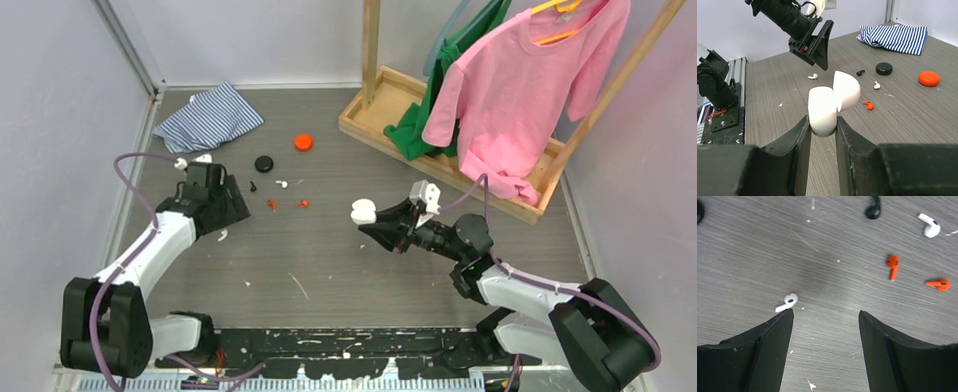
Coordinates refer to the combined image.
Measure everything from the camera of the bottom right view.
(1) Estimate depth: the earbuds at (x=893, y=266). (Unit: mm) Digits only.
Solution: 193
(2) Are my finger tips less than 300 mm off from the black earbud at (x=874, y=210)? (yes/no)
Solution: yes
(3) How should I move, left or right, to get my gripper in line with the earbuds at (x=893, y=266)?
Solution: right
